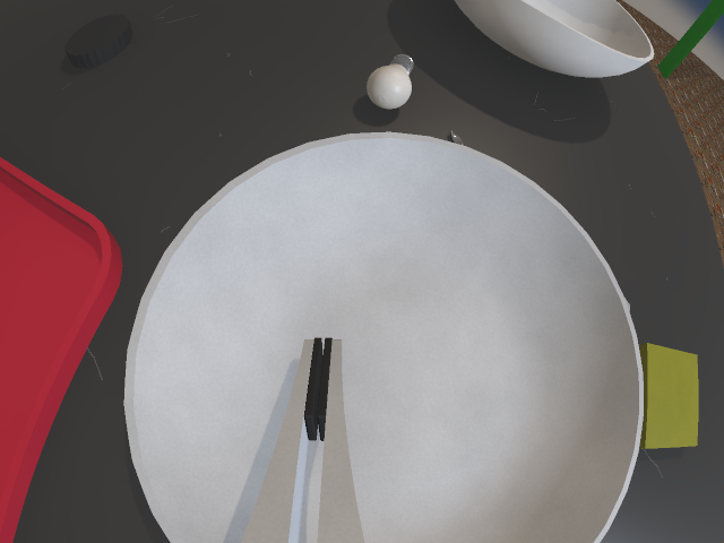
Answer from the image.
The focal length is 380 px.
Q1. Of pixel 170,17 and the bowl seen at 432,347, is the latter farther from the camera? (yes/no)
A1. no

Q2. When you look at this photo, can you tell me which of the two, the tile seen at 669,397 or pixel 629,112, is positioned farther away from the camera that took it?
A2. pixel 629,112

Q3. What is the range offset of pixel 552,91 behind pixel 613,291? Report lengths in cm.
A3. 9.5

